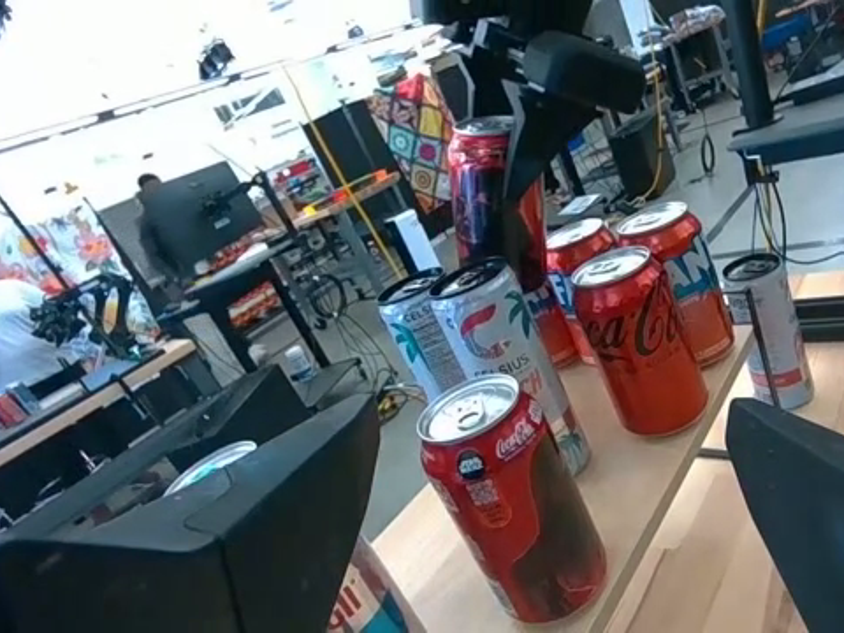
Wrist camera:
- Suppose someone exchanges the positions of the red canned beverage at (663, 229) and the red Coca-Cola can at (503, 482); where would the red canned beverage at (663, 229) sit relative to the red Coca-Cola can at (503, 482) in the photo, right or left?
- Left
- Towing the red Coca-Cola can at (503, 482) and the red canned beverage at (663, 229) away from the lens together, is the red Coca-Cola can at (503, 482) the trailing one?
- Yes
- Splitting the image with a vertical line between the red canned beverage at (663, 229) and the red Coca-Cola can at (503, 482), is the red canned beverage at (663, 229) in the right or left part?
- Right
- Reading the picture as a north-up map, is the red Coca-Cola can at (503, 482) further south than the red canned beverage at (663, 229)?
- Yes
